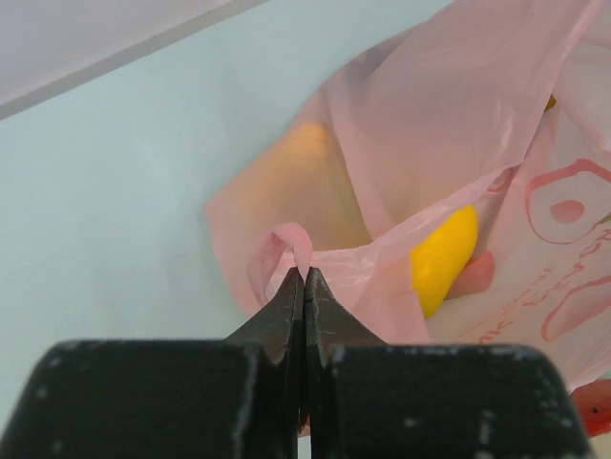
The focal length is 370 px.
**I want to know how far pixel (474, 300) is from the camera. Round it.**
33cm.

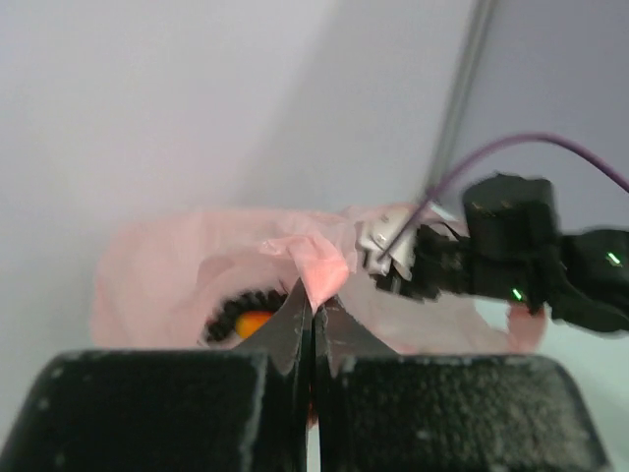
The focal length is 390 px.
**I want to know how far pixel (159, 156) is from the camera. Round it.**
45cm.

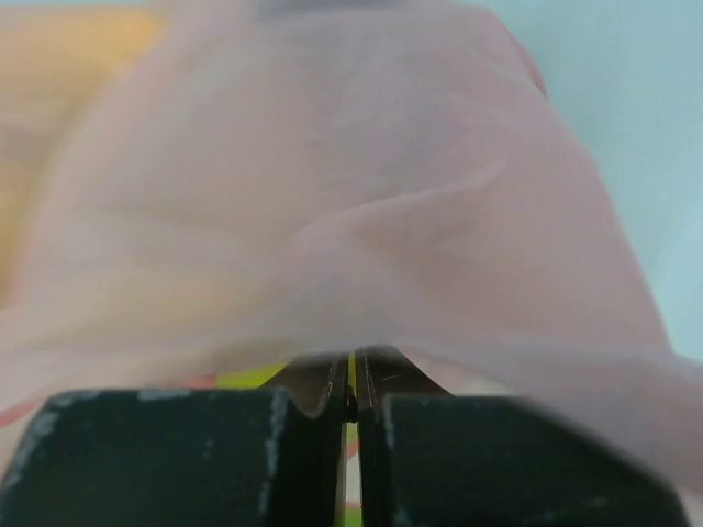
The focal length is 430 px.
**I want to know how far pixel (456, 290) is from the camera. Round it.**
20cm.

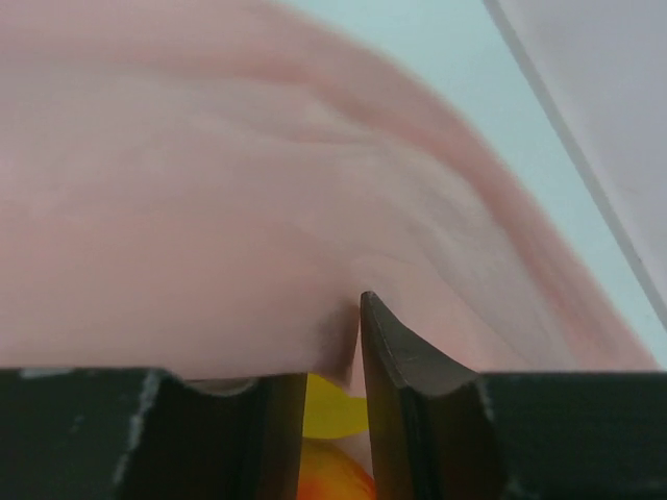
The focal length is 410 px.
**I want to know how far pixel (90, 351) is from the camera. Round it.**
22cm.

